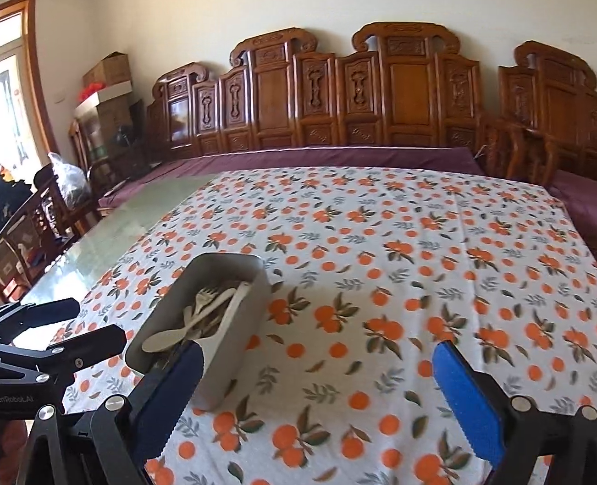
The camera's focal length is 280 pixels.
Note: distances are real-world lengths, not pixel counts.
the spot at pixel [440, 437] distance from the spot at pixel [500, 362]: 12cm
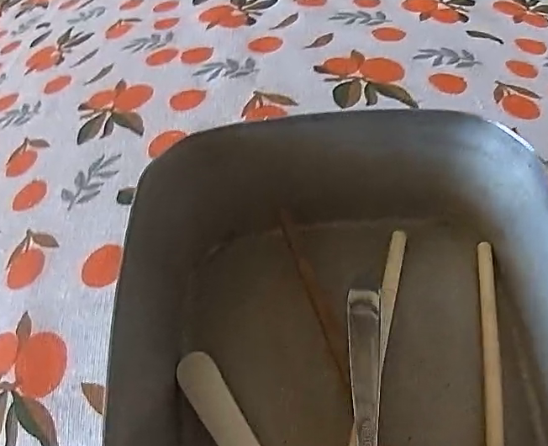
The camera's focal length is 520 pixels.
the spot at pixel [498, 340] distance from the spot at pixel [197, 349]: 10cm
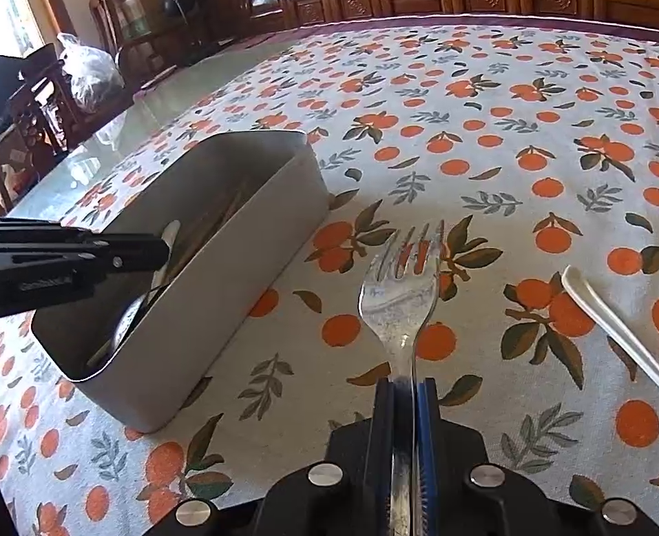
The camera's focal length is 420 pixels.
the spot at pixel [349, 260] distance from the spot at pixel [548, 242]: 12cm
